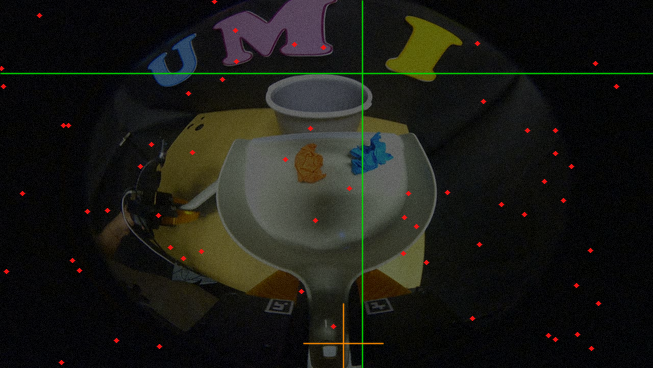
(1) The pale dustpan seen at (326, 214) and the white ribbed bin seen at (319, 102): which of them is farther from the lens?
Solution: The white ribbed bin is further.
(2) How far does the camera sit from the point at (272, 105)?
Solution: Estimated at 25.5 centimetres.
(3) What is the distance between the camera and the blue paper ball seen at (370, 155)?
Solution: Depth: 16.9 centimetres.
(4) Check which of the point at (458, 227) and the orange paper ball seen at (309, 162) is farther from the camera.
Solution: It would be the point at (458, 227).
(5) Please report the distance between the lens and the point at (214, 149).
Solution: Estimated at 50.1 centimetres.
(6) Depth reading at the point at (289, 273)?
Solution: It's roughly 10.8 centimetres from the lens.
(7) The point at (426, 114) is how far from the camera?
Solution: I'd say 47.8 centimetres.
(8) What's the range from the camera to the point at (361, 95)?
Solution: About 32.1 centimetres from the camera.
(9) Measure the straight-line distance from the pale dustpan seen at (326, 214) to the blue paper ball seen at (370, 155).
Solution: It's about 8.6 centimetres.
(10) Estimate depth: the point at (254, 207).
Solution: Depth: 16.6 centimetres.
